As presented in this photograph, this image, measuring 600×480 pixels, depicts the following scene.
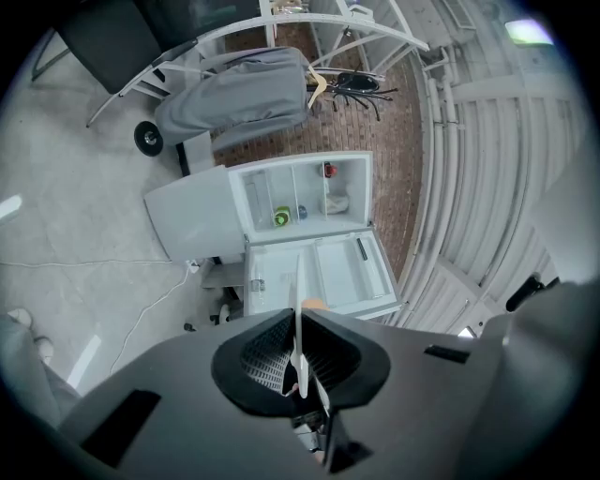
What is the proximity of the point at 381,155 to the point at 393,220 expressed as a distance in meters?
0.773

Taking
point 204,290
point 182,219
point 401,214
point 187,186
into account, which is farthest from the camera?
point 401,214

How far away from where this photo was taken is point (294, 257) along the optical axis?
29.98 inches

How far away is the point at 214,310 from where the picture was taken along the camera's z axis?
1.275 meters

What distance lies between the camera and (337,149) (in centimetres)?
112.4

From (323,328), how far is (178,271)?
1.314 m

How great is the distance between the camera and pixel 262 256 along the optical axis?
0.772 metres

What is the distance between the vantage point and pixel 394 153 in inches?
45.42

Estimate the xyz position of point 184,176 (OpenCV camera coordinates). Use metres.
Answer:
(-1.063, -0.604, 1.052)

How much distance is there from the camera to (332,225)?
0.943m

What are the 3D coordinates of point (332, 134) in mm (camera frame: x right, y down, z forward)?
(308, -942, 1060)

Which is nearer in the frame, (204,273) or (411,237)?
(204,273)

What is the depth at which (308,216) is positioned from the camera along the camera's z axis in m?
1.124

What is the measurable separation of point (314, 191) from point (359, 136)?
699 mm

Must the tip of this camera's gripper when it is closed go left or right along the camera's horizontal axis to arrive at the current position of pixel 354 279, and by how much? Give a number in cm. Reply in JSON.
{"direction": "right", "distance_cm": 27.9}

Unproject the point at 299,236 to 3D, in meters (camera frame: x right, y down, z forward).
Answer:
(0.012, -0.024, 0.812)

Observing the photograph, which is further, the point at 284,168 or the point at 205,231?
the point at 284,168

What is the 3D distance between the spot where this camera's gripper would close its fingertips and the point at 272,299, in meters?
0.593

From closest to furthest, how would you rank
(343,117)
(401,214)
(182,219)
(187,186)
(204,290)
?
(187,186) < (182,219) < (343,117) < (204,290) < (401,214)

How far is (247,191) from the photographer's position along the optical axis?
0.866 meters

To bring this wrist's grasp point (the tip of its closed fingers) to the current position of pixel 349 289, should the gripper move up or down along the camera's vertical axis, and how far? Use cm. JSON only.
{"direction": "down", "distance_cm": 18.2}

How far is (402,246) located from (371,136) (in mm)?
1451

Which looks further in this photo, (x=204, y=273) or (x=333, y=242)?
(x=204, y=273)

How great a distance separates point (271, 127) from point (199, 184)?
1.680 feet

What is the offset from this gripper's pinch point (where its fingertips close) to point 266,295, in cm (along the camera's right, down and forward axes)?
(-15.7, 21.3, 54.0)

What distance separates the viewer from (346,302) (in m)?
0.611

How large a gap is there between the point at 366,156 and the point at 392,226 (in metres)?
1.183
